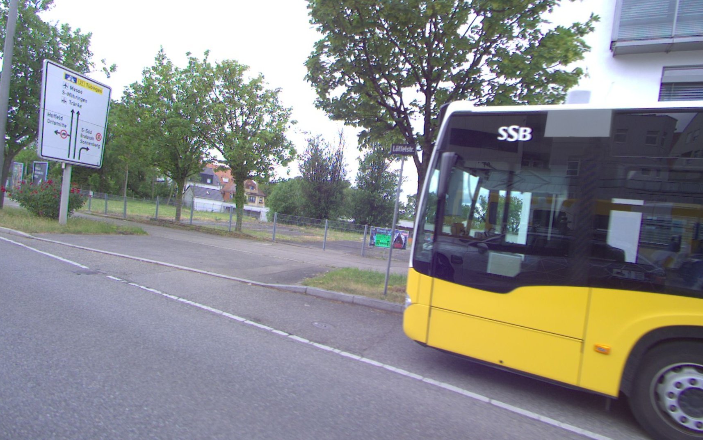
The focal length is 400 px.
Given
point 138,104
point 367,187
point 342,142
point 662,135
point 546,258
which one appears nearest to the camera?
point 662,135

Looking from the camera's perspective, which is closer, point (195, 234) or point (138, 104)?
point (195, 234)

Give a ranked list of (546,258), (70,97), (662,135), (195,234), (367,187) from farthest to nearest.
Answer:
(367,187) → (195,234) → (70,97) → (546,258) → (662,135)

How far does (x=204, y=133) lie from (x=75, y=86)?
229 inches

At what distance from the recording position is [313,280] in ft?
29.1

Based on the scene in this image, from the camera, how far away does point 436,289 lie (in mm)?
4349

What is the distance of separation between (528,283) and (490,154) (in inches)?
51.9

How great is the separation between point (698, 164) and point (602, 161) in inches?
26.7

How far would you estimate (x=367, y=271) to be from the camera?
405 inches

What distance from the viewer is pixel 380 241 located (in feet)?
48.6

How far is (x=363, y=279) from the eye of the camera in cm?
952

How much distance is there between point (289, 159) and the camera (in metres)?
20.6

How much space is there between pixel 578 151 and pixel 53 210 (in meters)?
17.9

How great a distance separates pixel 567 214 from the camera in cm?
375

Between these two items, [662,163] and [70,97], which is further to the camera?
[70,97]

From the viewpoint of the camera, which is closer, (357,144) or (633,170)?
(633,170)

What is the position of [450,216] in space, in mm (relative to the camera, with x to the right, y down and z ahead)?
(1067, -30, 4319)

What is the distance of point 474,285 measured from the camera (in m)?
4.15

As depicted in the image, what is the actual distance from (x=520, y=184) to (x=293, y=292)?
5.10 metres

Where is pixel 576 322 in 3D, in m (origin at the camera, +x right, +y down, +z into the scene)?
(2.08, 0.91, 3.69)

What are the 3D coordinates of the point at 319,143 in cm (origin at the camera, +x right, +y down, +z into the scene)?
(-342, -794, 4410)

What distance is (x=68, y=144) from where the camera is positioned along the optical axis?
14.1 m

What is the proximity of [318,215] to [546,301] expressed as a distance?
3945 cm
